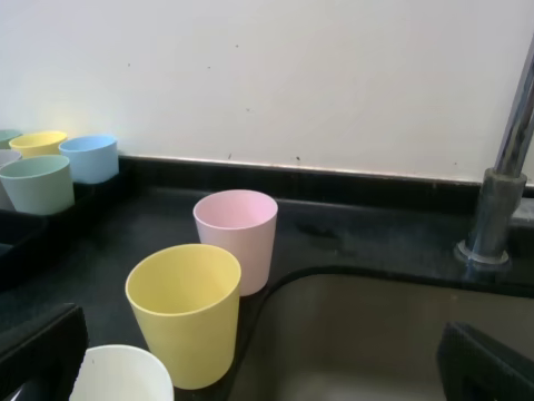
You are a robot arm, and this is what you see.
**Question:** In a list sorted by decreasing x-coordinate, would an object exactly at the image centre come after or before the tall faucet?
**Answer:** after

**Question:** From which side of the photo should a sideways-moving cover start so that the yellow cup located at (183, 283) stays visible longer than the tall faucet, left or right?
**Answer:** right

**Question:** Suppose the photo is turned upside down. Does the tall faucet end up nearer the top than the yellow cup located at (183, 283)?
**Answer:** no

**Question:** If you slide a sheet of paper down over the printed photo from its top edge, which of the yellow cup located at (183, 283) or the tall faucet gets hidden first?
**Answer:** the tall faucet

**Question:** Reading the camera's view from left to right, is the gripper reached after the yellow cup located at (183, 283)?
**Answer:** yes

